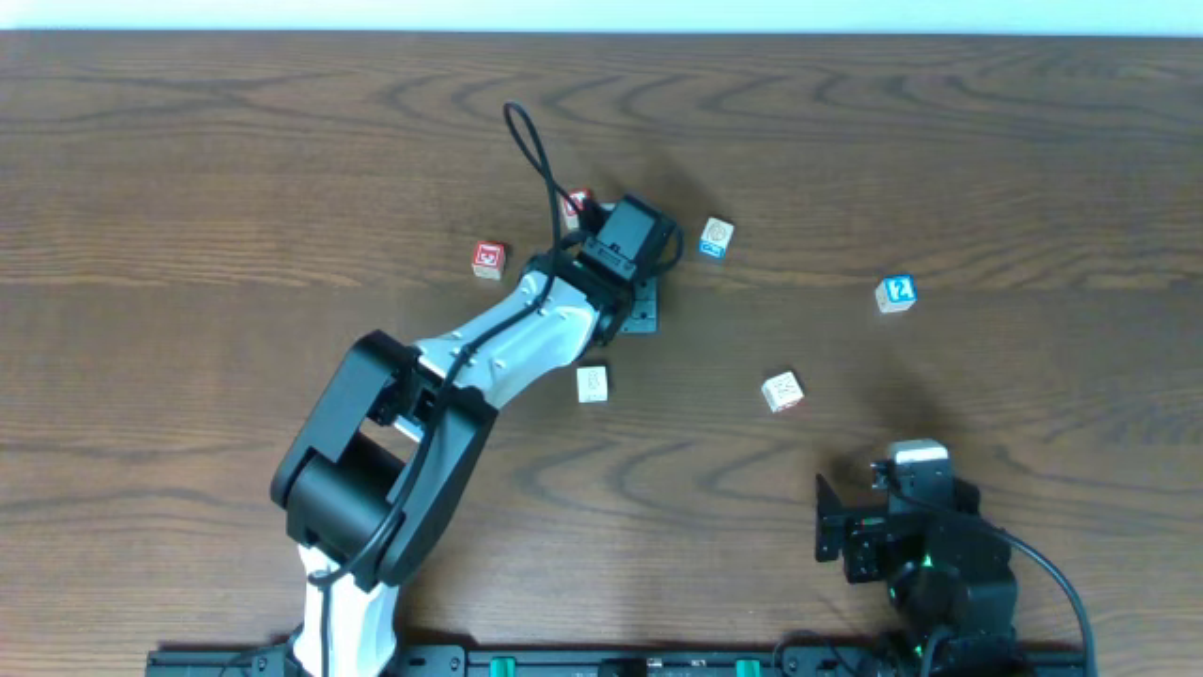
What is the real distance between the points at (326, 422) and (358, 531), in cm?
6.5
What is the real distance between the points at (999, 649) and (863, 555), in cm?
13.8
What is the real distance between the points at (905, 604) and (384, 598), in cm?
40.0
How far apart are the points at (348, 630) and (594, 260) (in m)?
0.344
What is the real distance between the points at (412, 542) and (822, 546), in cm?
40.4
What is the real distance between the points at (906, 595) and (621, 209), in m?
0.391
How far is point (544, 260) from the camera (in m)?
0.668
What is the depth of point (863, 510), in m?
0.732
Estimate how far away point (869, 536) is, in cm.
72.0
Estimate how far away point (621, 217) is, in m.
0.721
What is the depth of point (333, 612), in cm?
57.6
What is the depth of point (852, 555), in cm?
73.1
